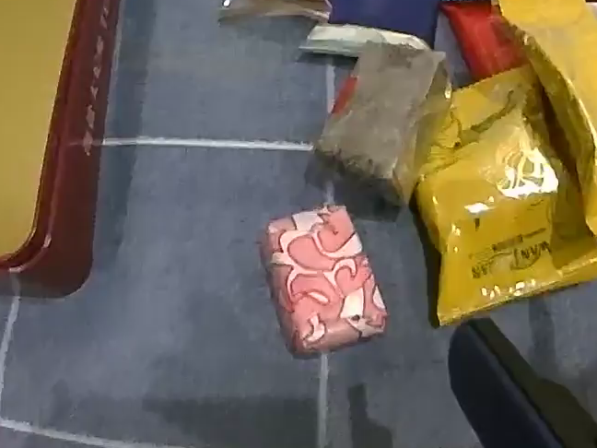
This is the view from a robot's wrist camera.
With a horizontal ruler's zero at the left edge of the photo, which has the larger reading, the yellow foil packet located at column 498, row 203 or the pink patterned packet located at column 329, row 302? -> The yellow foil packet
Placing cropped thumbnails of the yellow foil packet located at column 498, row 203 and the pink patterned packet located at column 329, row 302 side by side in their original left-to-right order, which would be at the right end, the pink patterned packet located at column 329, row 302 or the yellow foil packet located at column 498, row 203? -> The yellow foil packet
